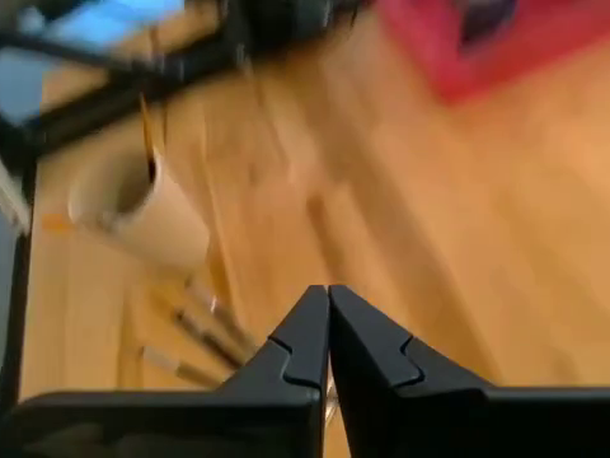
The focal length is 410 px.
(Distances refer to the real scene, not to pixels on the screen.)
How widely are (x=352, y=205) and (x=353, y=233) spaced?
2.8 centimetres

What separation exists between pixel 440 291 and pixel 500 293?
41mm

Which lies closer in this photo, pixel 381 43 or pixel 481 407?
pixel 481 407

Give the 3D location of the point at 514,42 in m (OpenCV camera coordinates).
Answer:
(0.169, -0.151, 0.337)

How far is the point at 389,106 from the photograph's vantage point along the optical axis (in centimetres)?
40.8

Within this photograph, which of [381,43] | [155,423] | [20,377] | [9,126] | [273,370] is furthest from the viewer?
[9,126]

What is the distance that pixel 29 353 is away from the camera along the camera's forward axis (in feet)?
1.30

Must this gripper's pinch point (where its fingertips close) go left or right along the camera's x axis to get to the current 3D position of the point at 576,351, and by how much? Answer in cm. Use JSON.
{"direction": "right", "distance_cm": 17.1}

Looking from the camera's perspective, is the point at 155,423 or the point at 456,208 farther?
the point at 456,208

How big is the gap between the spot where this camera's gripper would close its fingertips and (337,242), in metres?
0.25

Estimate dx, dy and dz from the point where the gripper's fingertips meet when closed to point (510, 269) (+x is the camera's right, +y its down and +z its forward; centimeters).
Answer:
(14.5, 1.1, 20.1)

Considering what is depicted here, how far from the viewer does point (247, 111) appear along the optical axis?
0.46 meters

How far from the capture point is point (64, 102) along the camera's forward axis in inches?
21.01

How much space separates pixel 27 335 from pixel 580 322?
486 millimetres

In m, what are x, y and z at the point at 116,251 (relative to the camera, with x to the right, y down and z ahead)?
(-0.197, 0.023, 0.423)

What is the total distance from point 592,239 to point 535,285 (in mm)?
54

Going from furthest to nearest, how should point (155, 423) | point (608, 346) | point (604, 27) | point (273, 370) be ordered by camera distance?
point (604, 27)
point (608, 346)
point (273, 370)
point (155, 423)

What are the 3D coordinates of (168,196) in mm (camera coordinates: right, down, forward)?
(-105, -25, 315)

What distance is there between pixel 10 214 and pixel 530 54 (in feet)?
1.86

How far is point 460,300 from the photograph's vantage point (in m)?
0.31

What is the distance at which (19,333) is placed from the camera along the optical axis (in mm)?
410

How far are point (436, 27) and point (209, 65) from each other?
0.26 metres

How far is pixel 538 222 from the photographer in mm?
320

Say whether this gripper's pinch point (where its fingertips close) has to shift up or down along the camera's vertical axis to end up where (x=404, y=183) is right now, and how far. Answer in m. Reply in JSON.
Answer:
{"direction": "up", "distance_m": 0.058}

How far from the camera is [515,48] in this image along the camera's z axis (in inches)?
13.58

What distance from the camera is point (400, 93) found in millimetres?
411

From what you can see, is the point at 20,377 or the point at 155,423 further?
the point at 20,377
